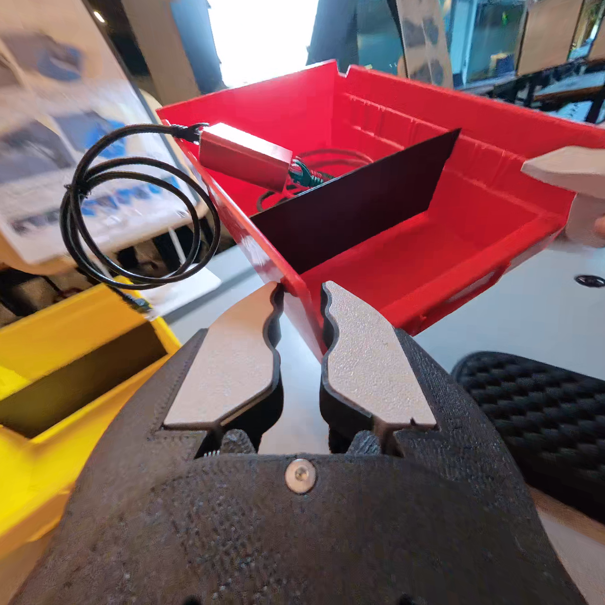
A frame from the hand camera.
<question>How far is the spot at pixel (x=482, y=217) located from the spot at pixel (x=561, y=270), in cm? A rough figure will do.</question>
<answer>31 cm.</answer>
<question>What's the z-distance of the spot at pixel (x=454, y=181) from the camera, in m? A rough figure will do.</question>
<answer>0.23 m.</answer>
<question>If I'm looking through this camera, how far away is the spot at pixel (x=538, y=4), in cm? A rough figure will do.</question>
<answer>143 cm.</answer>
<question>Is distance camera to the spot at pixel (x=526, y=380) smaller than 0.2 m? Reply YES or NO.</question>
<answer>NO.</answer>
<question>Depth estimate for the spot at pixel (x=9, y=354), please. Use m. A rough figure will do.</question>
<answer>0.38 m.</answer>
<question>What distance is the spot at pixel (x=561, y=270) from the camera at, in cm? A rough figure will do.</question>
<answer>40 cm.</answer>
